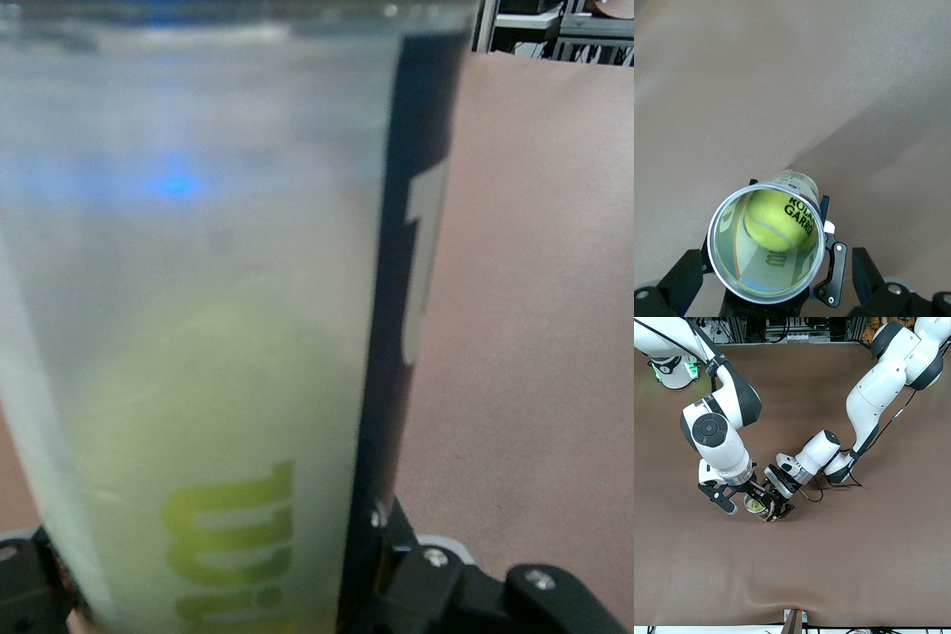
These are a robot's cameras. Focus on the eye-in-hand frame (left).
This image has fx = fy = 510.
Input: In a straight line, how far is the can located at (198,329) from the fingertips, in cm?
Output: 11.4cm
